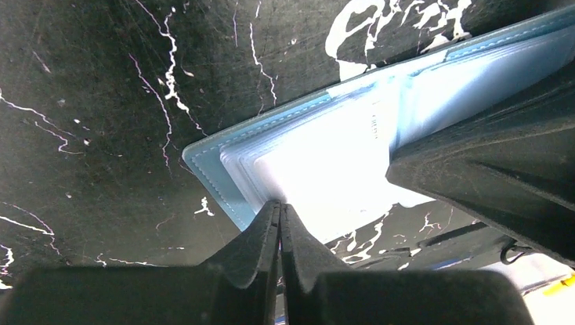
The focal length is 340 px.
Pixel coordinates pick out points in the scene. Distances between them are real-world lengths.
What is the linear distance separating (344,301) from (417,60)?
0.112m

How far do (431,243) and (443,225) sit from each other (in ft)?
0.120

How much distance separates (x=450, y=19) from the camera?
116mm

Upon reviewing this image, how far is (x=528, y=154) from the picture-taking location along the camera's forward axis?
0.404ft

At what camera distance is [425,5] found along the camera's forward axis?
0.355 feet

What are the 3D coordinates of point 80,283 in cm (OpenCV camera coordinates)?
(-2.0, 1.2, 3.2)

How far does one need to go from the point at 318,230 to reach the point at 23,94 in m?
0.141

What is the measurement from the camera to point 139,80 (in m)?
0.098

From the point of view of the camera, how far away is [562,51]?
0.435 ft

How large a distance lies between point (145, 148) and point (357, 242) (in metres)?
0.170

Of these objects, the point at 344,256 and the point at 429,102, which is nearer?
the point at 429,102

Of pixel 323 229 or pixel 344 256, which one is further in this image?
pixel 344 256

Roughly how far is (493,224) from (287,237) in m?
0.095

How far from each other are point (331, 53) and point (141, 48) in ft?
0.190

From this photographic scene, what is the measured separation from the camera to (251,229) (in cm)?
10.8

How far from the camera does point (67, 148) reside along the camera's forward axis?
0.108m

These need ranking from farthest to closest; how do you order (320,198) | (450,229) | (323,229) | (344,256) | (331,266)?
(450,229) → (344,256) → (323,229) → (320,198) → (331,266)

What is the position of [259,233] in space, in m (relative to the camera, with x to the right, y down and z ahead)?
(-0.008, 0.022, 0.102)

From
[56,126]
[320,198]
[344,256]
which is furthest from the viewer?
[344,256]

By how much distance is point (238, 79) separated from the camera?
0.109 metres

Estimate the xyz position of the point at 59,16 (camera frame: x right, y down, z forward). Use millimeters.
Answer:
(-54, -35, 80)

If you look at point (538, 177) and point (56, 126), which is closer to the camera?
point (56, 126)

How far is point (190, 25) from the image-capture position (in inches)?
3.58
